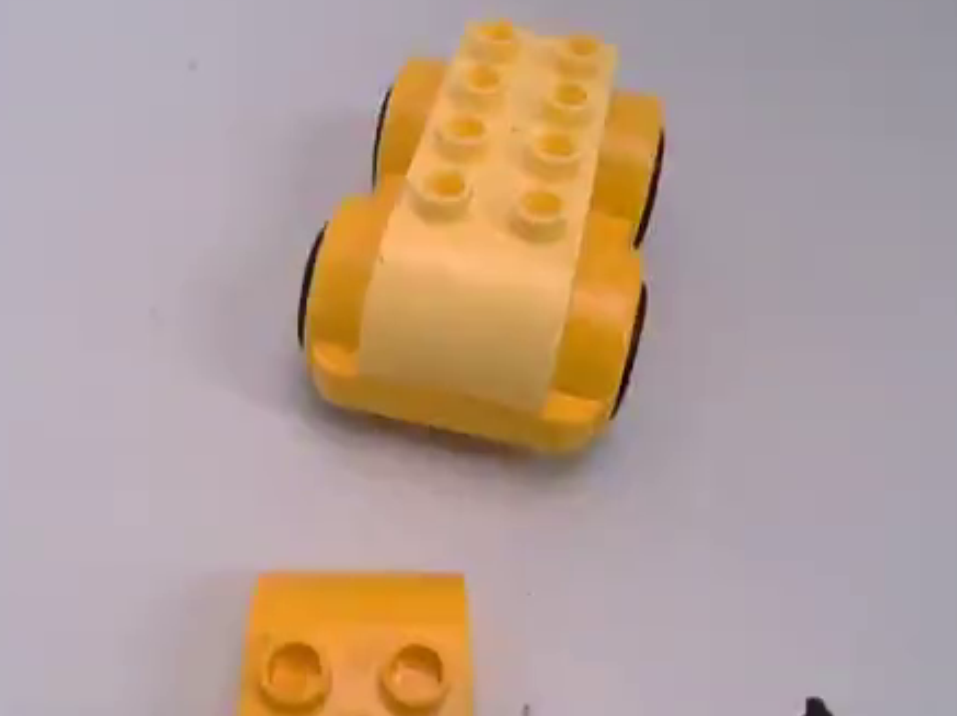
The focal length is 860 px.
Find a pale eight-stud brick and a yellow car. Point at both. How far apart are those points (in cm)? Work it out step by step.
Pale eight-stud brick: pixel (487, 261), depth ≈ 14.0 cm
Yellow car: pixel (463, 322), depth ≈ 13.9 cm
Gap in the image plane ≈ 1.1 cm
Depth gap = 14.0 - 13.9 = 0.1 cm
Distance = √(gap in the image plane² + depth gap²) = √(1.1² + 0.1²) = 1.1 cm
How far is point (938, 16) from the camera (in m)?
0.267
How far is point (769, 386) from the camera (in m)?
0.180
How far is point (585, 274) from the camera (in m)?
0.144
